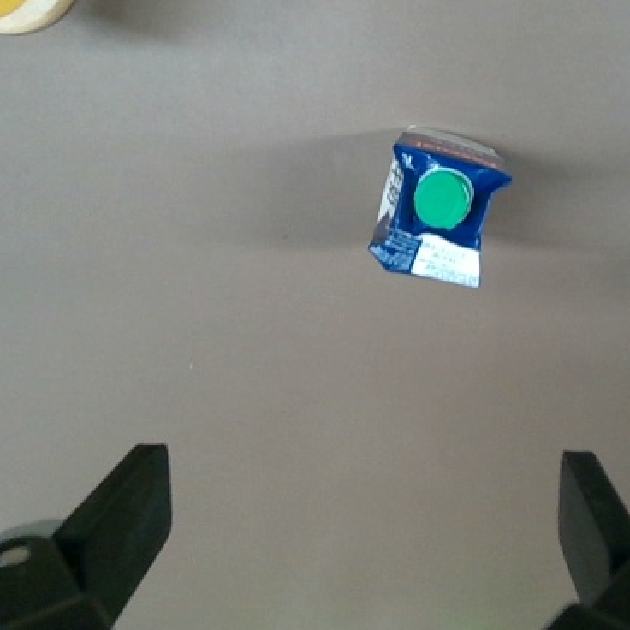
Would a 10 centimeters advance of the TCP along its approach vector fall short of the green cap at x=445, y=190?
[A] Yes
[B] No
[A]

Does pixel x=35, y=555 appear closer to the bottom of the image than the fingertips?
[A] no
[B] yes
[B]

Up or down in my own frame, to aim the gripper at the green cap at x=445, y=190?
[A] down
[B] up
[B]

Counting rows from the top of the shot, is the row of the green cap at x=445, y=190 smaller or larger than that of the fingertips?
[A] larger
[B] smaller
[B]

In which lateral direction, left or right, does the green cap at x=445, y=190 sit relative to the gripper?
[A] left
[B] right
[B]

